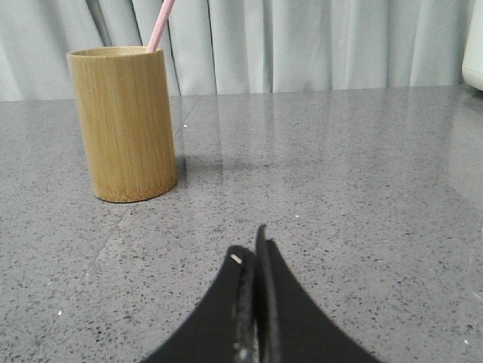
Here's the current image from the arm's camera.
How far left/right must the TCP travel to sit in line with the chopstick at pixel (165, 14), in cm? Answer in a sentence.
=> Measured left/right from the fingertips, the chopstick at pixel (165, 14) sits 7.0 centimeters to the left.
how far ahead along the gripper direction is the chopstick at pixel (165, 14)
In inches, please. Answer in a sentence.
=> The axial distance from the jaws to the chopstick at pixel (165, 14) is 9.8 inches.
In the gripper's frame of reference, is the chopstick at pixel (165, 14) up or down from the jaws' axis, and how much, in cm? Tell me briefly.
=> You'd move 7.1 centimeters up.
